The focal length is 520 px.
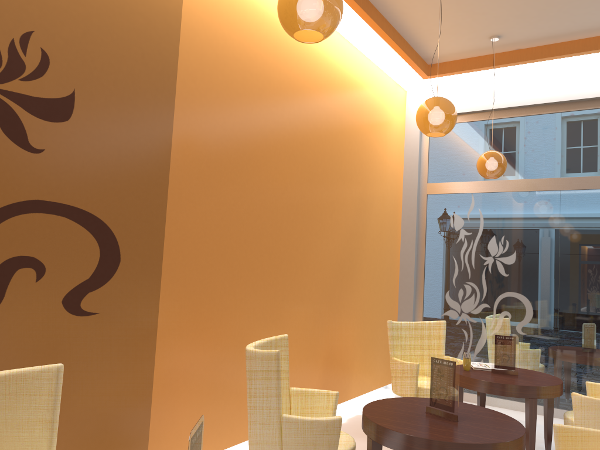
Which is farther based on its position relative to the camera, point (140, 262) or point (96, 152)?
point (140, 262)

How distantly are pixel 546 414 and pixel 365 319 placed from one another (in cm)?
206

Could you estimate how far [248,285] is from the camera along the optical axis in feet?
13.3

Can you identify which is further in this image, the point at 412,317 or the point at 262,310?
the point at 412,317

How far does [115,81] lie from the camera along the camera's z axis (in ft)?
9.90

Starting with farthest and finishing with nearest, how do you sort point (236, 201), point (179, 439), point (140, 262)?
point (236, 201), point (179, 439), point (140, 262)

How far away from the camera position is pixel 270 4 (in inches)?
169

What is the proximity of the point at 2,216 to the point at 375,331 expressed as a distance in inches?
175

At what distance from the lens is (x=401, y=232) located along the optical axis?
6.73 metres

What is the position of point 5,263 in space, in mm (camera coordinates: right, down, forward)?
(-1412, 187, 2493)

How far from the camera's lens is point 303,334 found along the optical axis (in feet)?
15.6

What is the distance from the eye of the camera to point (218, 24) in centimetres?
377

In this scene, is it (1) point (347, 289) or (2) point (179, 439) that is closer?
(2) point (179, 439)

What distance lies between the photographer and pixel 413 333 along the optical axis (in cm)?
526

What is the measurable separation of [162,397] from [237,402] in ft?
2.56

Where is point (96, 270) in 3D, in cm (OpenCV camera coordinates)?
(-114, 26, 291)

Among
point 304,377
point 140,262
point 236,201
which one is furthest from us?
point 304,377

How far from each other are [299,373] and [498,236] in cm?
303

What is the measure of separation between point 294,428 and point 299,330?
6.39 ft

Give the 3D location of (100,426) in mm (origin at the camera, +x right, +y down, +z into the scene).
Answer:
(-1128, 1141, 2938)

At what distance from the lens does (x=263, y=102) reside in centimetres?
423

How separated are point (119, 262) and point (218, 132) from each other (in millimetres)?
1233

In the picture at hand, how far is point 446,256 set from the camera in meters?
6.47
